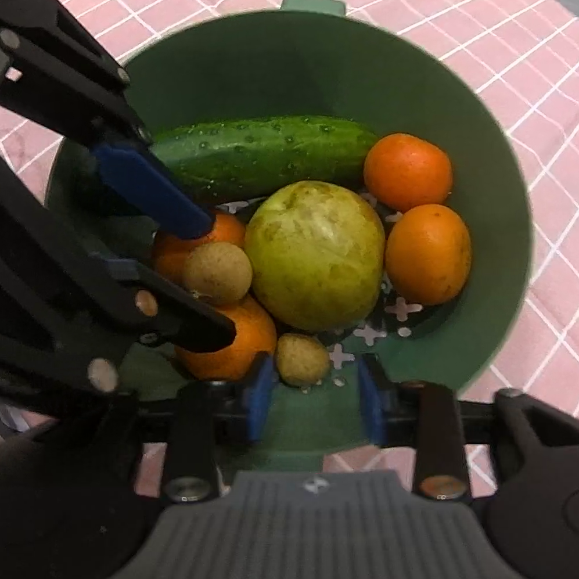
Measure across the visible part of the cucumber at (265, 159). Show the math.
Physical size ~ 3.4 cm
Edge pixels: (261, 119), (270, 194)
Apparent size = sqrt((270 - 261)**2 + (194 - 119)**2) = 76 px
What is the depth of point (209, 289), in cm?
16.5
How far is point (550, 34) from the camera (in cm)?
34.7
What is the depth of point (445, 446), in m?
0.07
